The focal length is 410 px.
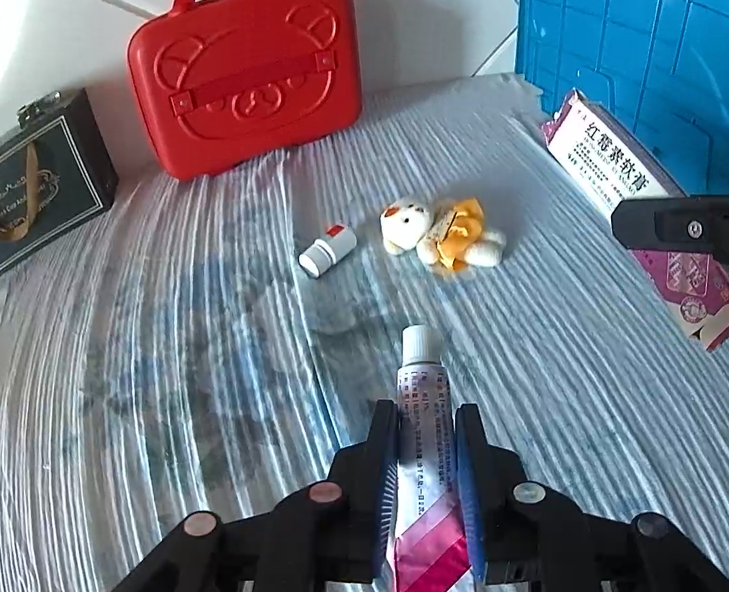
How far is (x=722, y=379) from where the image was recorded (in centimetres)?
23.6

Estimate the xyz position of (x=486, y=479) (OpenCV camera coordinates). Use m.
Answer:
(0.026, 0.040, 0.080)

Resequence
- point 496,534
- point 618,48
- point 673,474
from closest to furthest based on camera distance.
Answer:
point 496,534 → point 673,474 → point 618,48

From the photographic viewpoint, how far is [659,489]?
0.642 ft

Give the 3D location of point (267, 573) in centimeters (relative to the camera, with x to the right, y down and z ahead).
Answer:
(-1.8, 4.7, 5.7)

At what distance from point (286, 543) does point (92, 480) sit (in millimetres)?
293

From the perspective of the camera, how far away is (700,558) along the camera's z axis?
0.042m

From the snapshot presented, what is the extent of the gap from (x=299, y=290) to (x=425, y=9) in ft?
1.920

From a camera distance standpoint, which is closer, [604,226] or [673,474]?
[673,474]

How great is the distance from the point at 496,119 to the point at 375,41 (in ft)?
0.853

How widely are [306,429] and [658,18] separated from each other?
42.2cm

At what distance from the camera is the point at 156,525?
0.735ft

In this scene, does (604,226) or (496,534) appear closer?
(496,534)

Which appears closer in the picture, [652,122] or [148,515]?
[148,515]

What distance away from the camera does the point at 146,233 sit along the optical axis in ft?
1.501

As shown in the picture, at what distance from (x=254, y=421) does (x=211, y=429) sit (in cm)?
3.4

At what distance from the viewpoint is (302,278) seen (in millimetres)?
358

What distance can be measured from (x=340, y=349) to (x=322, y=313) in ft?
0.133

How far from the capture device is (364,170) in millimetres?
486

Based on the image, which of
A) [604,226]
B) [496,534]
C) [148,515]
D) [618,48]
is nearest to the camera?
[496,534]

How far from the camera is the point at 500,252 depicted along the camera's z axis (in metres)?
0.344

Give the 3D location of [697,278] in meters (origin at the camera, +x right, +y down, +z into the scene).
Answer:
(0.112, -0.007, 0.105)

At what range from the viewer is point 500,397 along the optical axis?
0.267 meters
